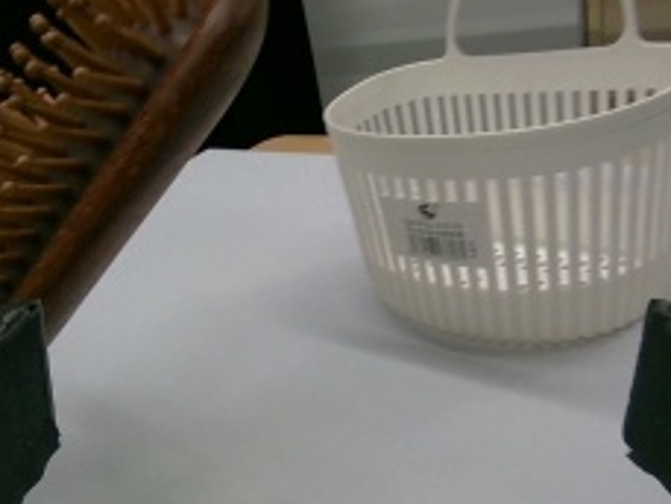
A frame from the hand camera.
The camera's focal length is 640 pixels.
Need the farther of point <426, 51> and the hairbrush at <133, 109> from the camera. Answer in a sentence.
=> Of point <426, 51> and the hairbrush at <133, 109>, the one with the larger depth is point <426, 51>.
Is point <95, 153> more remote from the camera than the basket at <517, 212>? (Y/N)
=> N
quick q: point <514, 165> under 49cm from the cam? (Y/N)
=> Y
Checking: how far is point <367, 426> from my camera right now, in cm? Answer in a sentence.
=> Point <367, 426> has a depth from the camera of 25.8cm.
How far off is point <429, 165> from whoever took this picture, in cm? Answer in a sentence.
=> Along the camera's viewing axis, point <429, 165> is 25.2cm out.
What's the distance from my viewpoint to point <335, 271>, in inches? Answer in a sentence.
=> Point <335, 271> lies at roughly 15.0in from the camera.
